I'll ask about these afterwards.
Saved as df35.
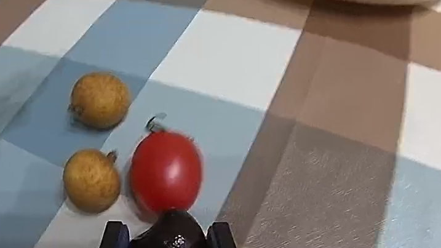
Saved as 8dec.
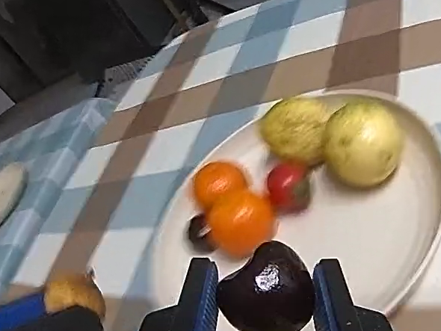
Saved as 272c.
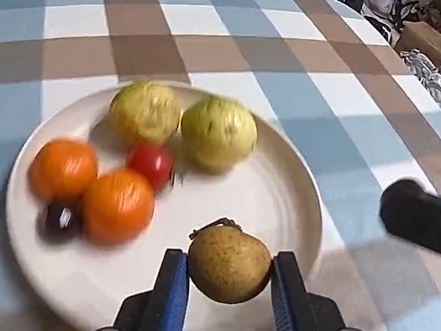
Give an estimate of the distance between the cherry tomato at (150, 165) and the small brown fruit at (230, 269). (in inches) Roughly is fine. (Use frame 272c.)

About 6 inches.

